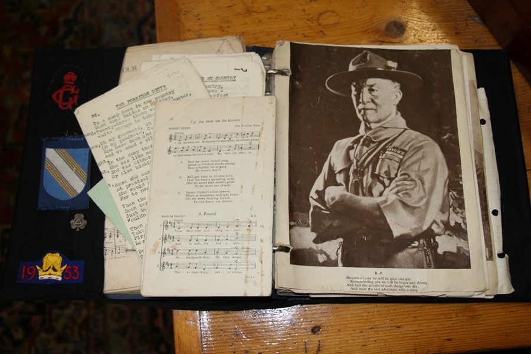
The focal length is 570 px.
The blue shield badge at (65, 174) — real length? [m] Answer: 0.065 metres.
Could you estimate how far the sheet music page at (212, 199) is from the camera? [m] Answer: 0.463 metres.
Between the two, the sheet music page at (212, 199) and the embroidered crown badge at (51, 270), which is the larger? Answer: The sheet music page.
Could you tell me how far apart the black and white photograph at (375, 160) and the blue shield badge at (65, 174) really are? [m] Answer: 0.271 metres.
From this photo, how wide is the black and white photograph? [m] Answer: 0.148 metres.
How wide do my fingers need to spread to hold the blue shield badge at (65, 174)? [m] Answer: 0.042 metres.
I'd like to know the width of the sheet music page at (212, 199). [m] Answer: 0.100 metres.
